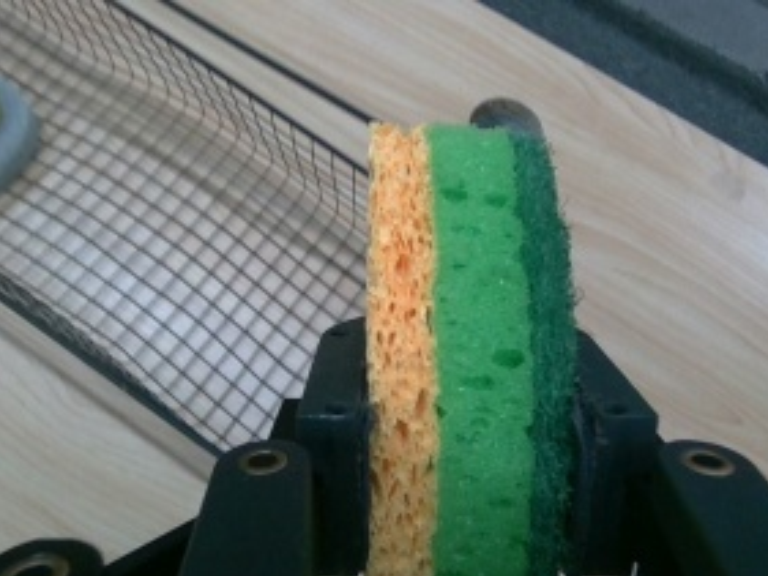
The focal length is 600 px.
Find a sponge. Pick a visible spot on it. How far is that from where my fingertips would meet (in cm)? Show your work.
Where the fingertips would meet: pixel (447, 361), depth ≈ 11.2 cm
Sponge: pixel (471, 298), depth ≈ 7.7 cm
Ahead = object depth - fingertip depth = 7.7 - 11.2 = -3.5 cm
Right of the fingertips ≈ 0.0 cm
Down from the fingertips ≈ -1.0 cm
Distance = √(ahead² + right² + down²) = √((-3.5)² + 0.0² + (-1.0)²) = 3.6 cm
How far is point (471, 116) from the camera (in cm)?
39.2
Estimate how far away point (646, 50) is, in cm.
122.3
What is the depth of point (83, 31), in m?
0.38
